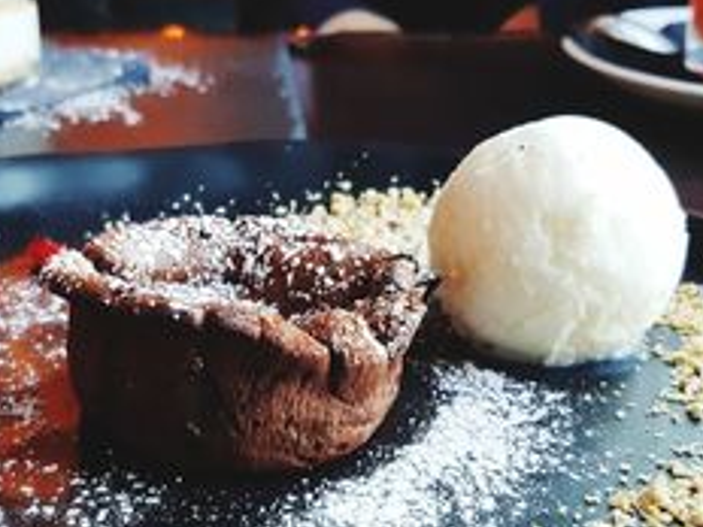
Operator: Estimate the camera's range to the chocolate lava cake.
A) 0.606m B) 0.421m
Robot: B
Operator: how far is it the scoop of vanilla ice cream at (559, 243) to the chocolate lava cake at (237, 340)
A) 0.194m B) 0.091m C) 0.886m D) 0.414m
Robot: B
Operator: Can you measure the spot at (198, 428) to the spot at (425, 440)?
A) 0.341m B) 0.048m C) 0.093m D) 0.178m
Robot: B
